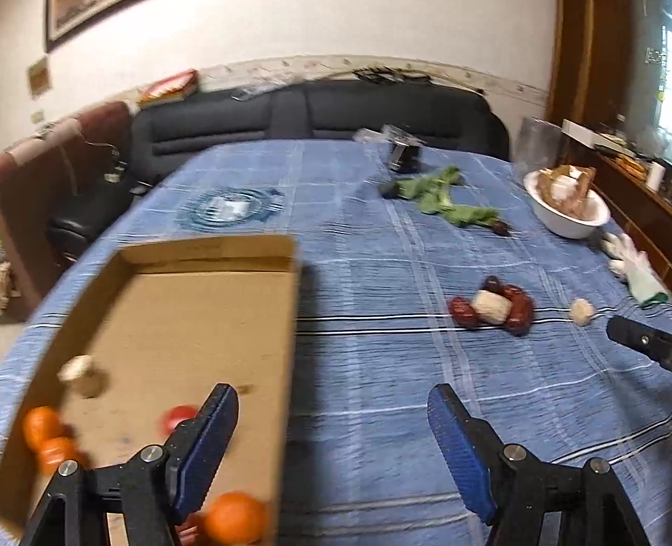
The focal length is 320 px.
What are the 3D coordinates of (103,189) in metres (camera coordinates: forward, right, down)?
(1.195, -1.112, -0.435)

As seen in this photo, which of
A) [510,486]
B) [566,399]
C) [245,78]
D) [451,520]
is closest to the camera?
[510,486]

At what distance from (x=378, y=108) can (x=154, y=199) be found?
1059mm

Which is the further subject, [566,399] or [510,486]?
[566,399]

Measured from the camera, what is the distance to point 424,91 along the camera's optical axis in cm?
120.4

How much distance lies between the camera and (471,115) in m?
1.182

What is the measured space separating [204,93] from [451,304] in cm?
160.7

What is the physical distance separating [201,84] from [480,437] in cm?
183.9

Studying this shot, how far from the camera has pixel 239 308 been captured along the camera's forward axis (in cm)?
26.8

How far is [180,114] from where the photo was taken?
4.126ft

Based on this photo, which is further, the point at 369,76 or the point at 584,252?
the point at 369,76

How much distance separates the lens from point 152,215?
0.418m

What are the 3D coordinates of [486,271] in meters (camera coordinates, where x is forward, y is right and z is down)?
(0.320, 0.164, -0.004)

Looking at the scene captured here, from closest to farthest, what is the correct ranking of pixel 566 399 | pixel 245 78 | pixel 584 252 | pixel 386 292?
pixel 566 399, pixel 386 292, pixel 584 252, pixel 245 78

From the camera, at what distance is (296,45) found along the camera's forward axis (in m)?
1.261

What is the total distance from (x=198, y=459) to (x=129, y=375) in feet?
0.613

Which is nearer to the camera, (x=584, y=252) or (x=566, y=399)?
(x=566, y=399)

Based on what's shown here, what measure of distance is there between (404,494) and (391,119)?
1343 mm

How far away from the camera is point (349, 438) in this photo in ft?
0.591

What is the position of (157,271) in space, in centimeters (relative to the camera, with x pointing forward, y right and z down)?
(30.7, -19.4, -0.5)

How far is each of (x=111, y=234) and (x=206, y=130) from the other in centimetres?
112.7

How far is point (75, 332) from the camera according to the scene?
0.212m

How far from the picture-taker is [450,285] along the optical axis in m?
0.299
